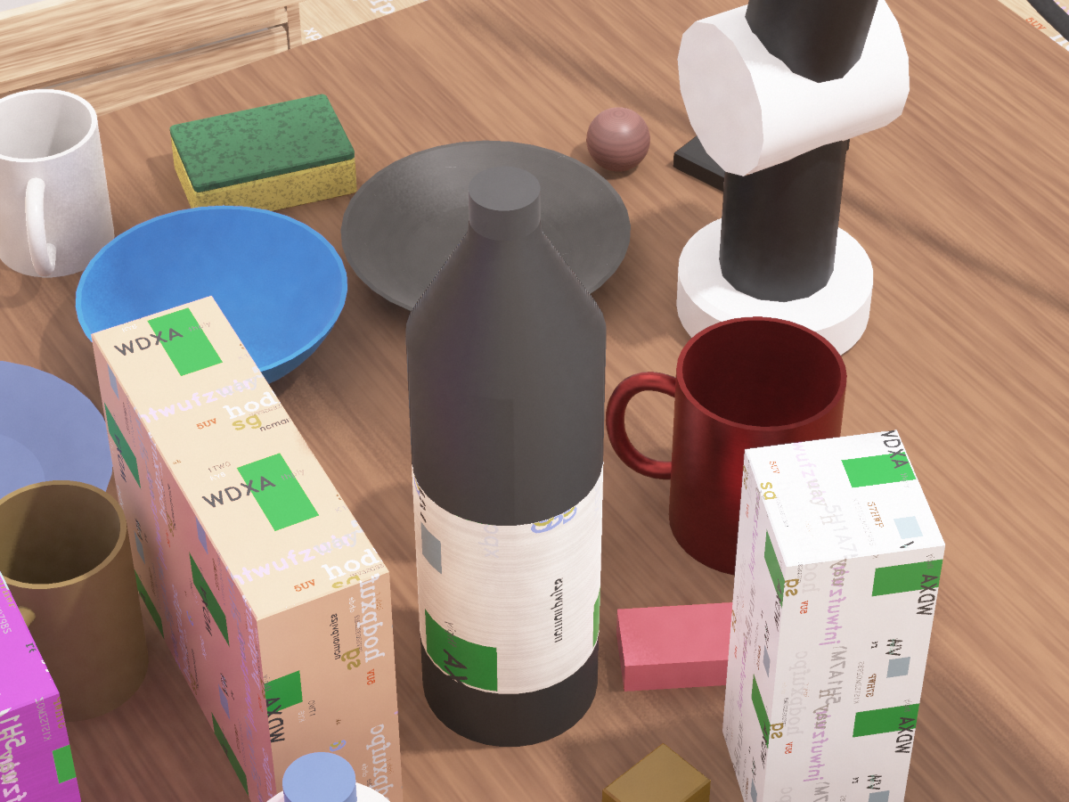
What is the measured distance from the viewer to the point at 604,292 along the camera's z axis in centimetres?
145.2

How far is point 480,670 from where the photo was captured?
116.6cm

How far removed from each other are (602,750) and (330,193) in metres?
0.46

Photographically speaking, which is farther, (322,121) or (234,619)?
(322,121)

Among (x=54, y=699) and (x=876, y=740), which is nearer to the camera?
(x=54, y=699)

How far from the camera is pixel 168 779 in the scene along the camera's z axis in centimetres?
118.7

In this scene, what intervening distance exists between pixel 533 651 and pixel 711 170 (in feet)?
1.50

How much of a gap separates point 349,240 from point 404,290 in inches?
1.83

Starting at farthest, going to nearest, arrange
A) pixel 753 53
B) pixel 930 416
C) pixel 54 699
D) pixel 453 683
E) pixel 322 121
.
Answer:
1. pixel 322 121
2. pixel 930 416
3. pixel 753 53
4. pixel 453 683
5. pixel 54 699

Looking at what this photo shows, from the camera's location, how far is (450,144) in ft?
4.98

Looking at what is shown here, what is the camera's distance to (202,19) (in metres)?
2.38

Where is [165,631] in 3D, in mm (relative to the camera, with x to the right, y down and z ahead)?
(-187, 116, 1241)

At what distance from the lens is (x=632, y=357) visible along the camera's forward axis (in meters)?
1.41

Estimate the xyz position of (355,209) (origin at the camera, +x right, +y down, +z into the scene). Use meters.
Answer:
(-0.107, -0.115, 1.473)

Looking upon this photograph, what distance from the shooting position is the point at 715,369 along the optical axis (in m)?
1.29

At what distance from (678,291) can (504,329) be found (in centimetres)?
40.3

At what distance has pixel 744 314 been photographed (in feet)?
4.54
